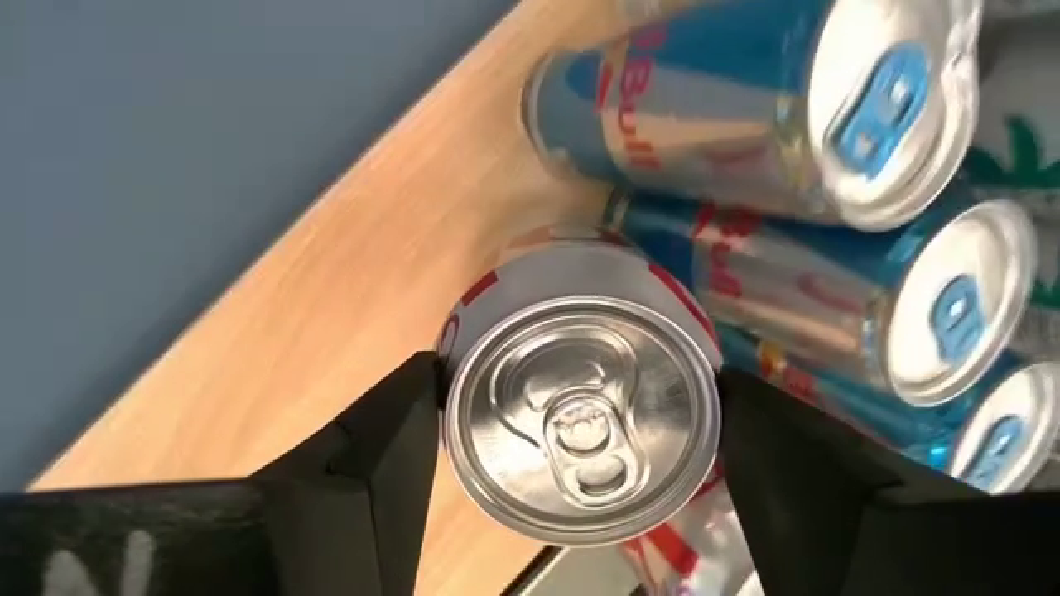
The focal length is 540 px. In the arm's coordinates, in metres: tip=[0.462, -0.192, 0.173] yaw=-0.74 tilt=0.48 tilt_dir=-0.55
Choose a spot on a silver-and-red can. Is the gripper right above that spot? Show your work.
Silver-and-red can: pixel (580, 416)
Where the gripper would land: (583, 391)
Error right in the picture ≈ -0.004 m
Error up in the picture ≈ -0.001 m
Picture right, in the arm's axes = (cos(yaw), sin(yaw)) = (cos(-0.74), sin(-0.74)) = (0.738, -0.674)
Picture up, in the arm's axes = (-sin(yaw), cos(yaw)) = (0.674, 0.738)
Move = error right × picture right + error up × picture up = -0.004 × (0.738, -0.674) + (-0.001) × (0.674, 0.738) = (-0.004, 0.002) m
New position = tip + move = (0.462, -0.192) + (-0.004, 0.002) = (0.458, -0.190) m
Length of the move = √((-0.004)² + 0.002²) = 0.004 m
Lined up (within 0.02 m)? 0.004 < 0.02, so yes
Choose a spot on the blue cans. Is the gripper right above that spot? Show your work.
Blue cans: pixel (827, 182)
Where the gripper would land: (583, 391)
Error right in the picture ≈ 0.043 m
Error up in the picture ≈ 0.042 m
Picture right, in the arm's axes = (cos(yaw), sin(yaw)) = (cos(-0.74), sin(-0.74)) = (0.738, -0.674)
Picture up, in the arm's axes = (-sin(yaw), cos(yaw)) = (0.674, 0.738)
Move = error right × picture right + error up × picture up = 0.043 × (0.738, -0.674) + 0.042 × (0.674, 0.738) = (0.060, 0.002) m
New position = tip + move = (0.462, -0.192) + (0.060, 0.002) = (0.522, -0.190) m
Length of the move = √(0.060² + 0.002²) = 0.060 m
Lined up (within 0.02 m)? 0.060 ≥ 0.02, so no
